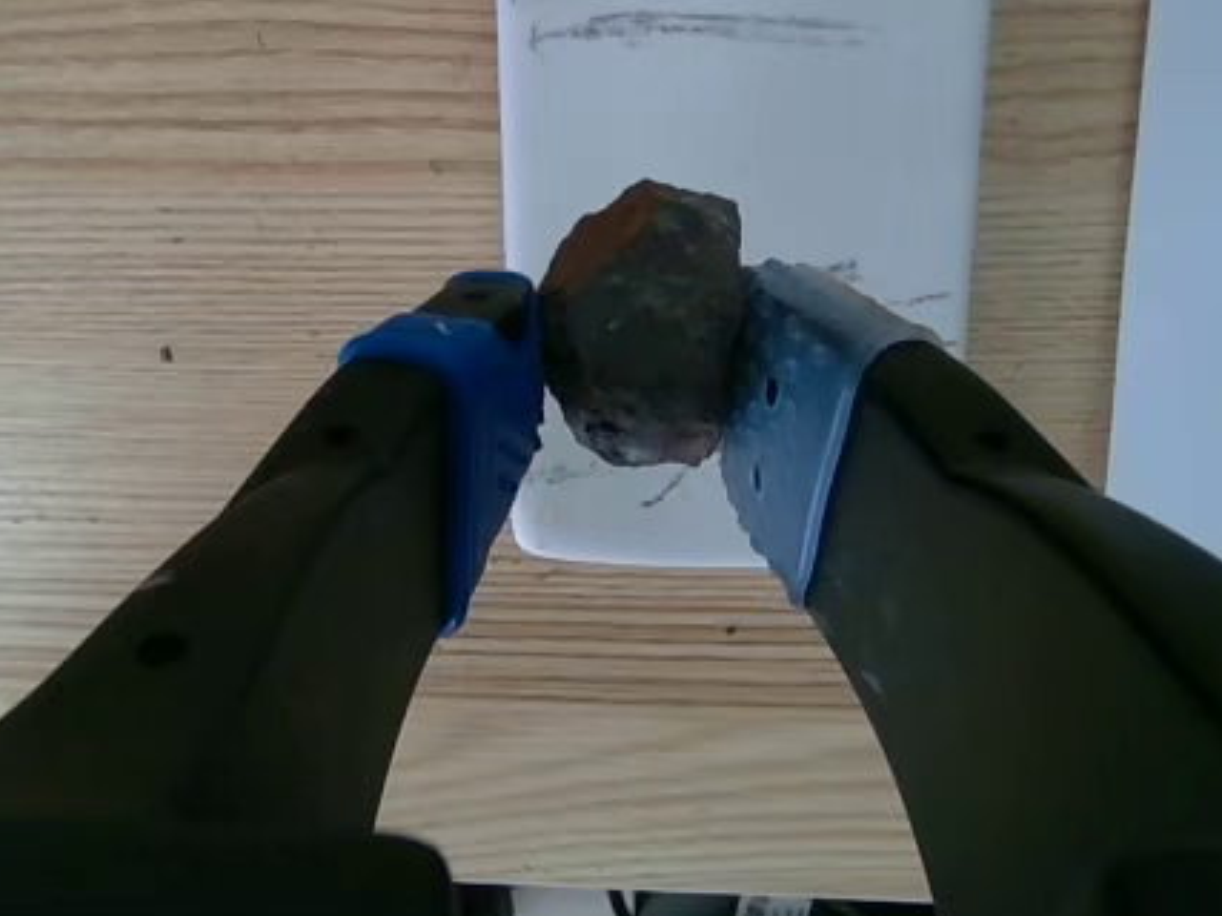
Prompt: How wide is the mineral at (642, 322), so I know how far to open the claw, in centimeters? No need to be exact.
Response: 2

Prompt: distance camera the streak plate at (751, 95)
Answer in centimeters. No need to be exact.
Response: 14

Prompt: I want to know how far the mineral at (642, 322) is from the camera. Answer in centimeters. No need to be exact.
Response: 12

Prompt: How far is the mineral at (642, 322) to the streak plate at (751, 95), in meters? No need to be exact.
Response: 0.04

